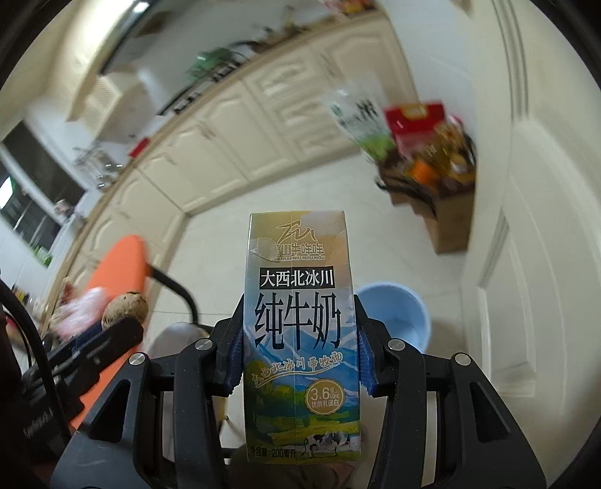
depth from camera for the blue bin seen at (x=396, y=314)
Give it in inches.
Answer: 24.6
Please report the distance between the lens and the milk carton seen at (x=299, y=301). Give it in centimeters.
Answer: 9.5
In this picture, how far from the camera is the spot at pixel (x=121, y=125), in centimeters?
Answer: 168.2
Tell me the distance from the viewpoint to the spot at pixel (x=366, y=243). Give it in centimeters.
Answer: 96.7
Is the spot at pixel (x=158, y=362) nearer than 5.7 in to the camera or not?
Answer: Yes
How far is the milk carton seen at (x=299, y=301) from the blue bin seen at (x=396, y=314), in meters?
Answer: 0.633
